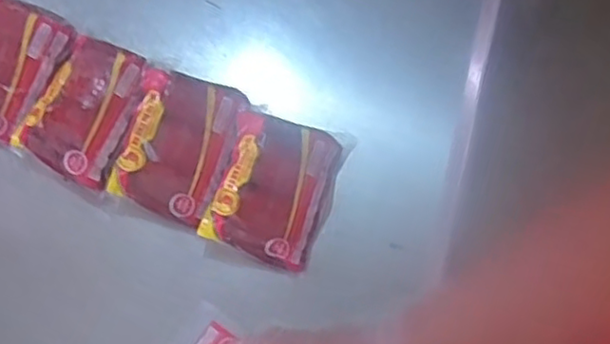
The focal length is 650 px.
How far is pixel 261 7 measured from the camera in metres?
0.665

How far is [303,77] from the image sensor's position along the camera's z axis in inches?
26.24

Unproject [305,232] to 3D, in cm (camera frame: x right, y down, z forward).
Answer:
(0.0, 5.5, 59.5)

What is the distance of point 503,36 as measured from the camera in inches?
61.58

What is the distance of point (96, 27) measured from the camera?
669 mm

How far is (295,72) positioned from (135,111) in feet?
0.543

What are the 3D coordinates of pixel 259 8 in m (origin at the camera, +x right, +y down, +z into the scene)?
(-0.046, -0.168, 0.665)

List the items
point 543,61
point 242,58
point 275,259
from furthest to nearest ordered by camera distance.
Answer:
1. point 543,61
2. point 242,58
3. point 275,259

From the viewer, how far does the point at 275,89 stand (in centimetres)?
66.8

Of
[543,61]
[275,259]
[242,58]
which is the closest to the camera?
[275,259]

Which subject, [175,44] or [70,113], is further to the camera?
[175,44]

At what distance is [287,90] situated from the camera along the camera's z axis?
26.27 inches

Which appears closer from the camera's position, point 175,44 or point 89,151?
point 89,151

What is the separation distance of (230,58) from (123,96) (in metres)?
0.113

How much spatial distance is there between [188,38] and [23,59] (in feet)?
0.524

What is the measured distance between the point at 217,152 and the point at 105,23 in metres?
0.193

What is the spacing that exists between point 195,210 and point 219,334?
0.117 meters

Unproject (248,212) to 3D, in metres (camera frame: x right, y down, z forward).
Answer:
(-0.051, 0.036, 0.583)

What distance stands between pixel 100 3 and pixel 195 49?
0.370 feet

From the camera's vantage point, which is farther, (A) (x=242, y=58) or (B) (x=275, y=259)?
(A) (x=242, y=58)

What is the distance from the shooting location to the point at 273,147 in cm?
59.2

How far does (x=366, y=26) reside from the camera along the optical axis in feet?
2.191

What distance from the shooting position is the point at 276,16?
26.10 inches
